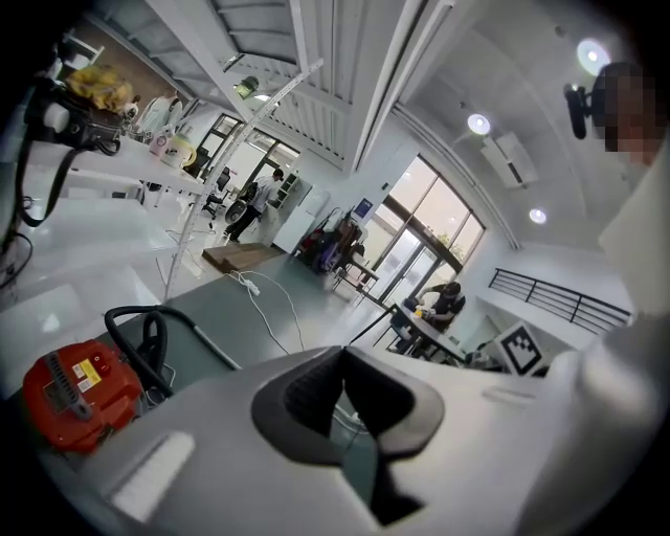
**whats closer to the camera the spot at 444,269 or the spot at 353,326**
The spot at 353,326, it seems.

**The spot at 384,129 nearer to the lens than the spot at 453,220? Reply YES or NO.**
YES

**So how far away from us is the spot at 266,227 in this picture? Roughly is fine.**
3.6 m or so.

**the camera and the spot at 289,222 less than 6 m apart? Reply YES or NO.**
YES

